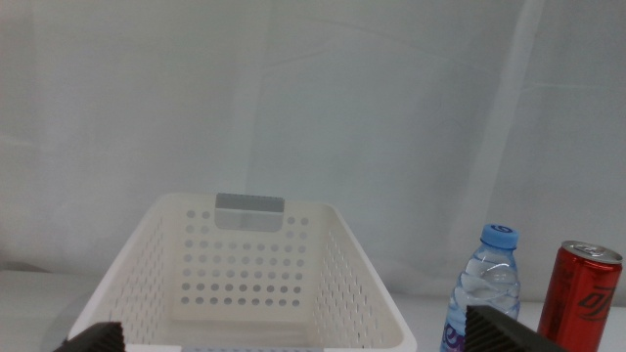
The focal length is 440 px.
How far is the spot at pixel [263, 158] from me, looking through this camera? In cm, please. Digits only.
54.1
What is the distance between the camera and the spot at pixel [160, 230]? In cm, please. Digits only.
43.8
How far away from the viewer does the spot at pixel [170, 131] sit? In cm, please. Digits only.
52.0
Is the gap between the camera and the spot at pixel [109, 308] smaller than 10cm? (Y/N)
N
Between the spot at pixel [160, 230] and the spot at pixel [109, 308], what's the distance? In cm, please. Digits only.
16.0
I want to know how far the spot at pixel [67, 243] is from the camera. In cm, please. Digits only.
55.7
